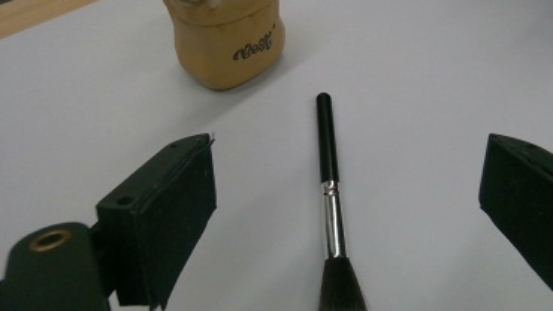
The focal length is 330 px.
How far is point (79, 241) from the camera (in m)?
0.060
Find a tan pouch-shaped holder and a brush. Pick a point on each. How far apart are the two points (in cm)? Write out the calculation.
Tan pouch-shaped holder: pixel (223, 24), depth ≈ 20.6 cm
Brush: pixel (331, 201), depth ≈ 19.4 cm
Difference across the image ≈ 12.9 cm
Depth difference = 20.6 − 19.4 = 1.2 cm
Distance = √(difference across the image² + depth difference²) = √(12.9² + 1.2²) = 13.0 cm
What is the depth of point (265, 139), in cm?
22.8
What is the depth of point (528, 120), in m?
0.242
